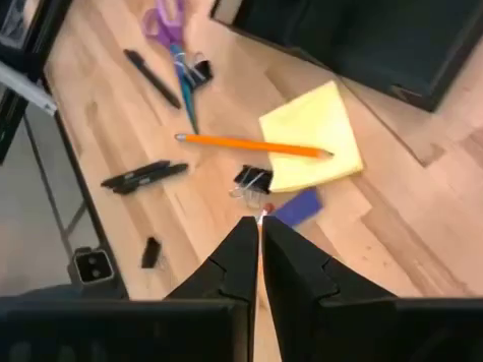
how far ahead along the gripper direction is the black pen seen at x=134, y=56
Give it in cm. Round it. Digits only. Answer: 37
How much should the claw move across and up or down to aim at the black pen seen at x=134, y=56 in cm? Round it. Digits only. Use signs: + is right and down. Answer: -14, -5
How far is it from the fingertips to the orange pencil in cm? Round it. Digits only. Answer: 24
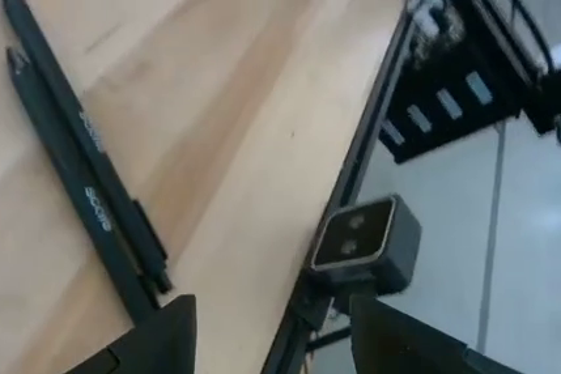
how far ahead along the gripper direction is the long black pen seen at x=67, y=161
Give it in cm. Round it. Digits only. Answer: 7
How much should the claw move across and up or down to aim at the long black pen seen at x=67, y=161 in cm? Round it. Digits only. Positive means right and down. Answer: -8, -3
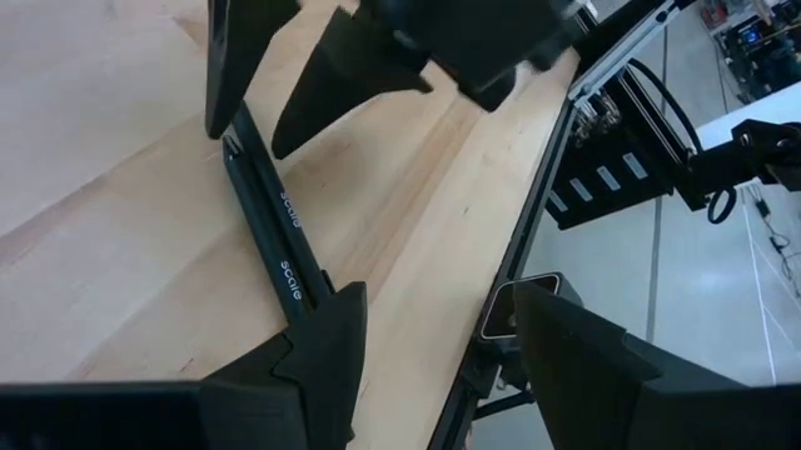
how far ahead along the gripper direction is the long black pen seen at x=279, y=264
Give it in cm. Round it. Digits only. Answer: 6
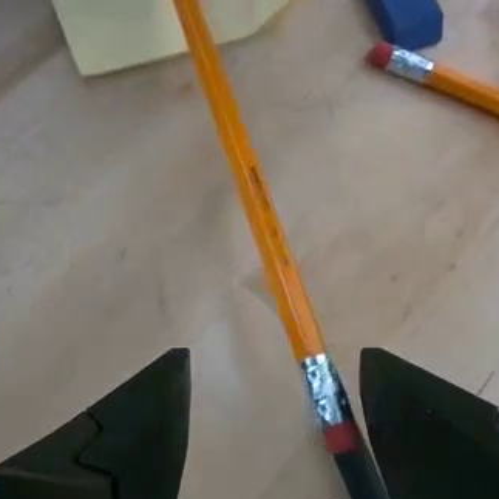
how far ahead along the gripper direction is the orange pencil seen at x=390, y=59
Give it in cm. Round it. Digits only. Answer: 8
